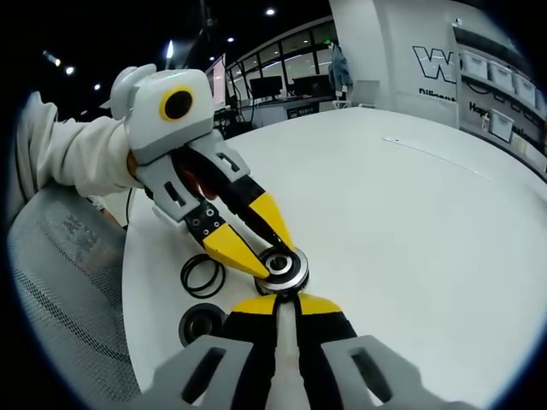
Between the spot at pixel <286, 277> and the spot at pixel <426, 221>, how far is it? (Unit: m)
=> 0.160 m.
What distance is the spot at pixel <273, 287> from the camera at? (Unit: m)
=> 0.114 m.
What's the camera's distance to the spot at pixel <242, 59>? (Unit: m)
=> 3.638 m.
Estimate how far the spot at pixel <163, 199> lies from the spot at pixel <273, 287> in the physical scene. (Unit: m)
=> 0.099 m.
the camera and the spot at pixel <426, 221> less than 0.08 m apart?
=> Nope.
